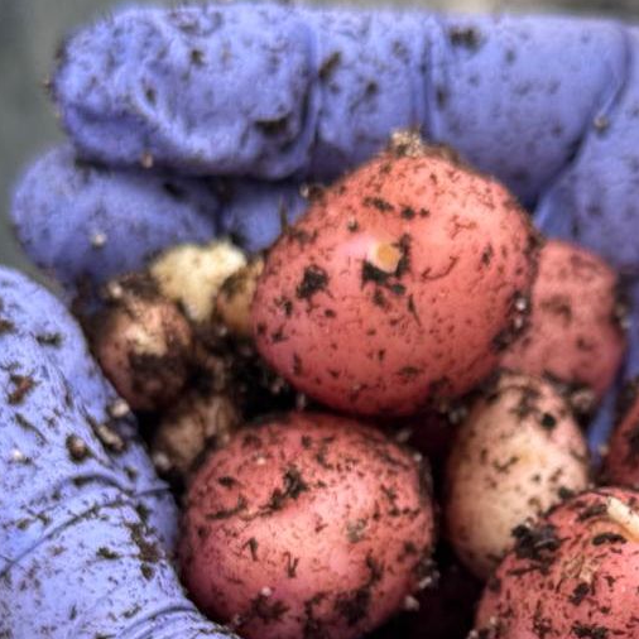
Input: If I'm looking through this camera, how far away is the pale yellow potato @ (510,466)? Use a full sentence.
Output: The distance between the lens and the pale yellow potato @ (510,466) is 20.5 centimeters.
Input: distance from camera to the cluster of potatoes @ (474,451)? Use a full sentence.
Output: The estimated depth of the cluster of potatoes @ (474,451) from the camera is 20.8 centimeters.
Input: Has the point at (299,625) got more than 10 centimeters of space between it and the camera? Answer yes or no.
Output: Yes
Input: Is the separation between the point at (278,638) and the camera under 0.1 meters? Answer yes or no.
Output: No
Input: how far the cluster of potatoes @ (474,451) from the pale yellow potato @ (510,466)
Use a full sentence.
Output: Measured in 3D, the distance from the cluster of potatoes @ (474,451) to the pale yellow potato @ (510,466) is 0.6 centimeters.
